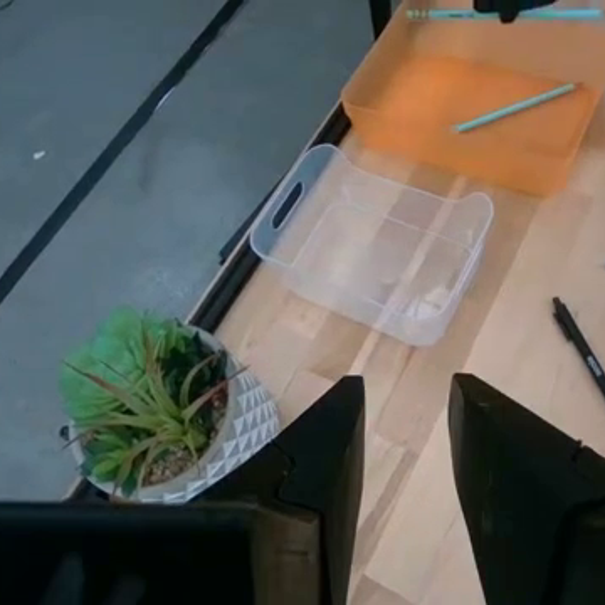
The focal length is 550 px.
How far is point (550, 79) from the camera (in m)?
0.64
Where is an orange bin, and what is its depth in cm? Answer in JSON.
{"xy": [446, 69], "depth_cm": 67.4}
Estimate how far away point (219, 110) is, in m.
1.90
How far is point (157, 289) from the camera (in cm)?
161.1
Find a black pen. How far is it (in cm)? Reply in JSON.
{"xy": [562, 316], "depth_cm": 50.2}
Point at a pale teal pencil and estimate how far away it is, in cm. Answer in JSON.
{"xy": [565, 89], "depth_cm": 62.1}
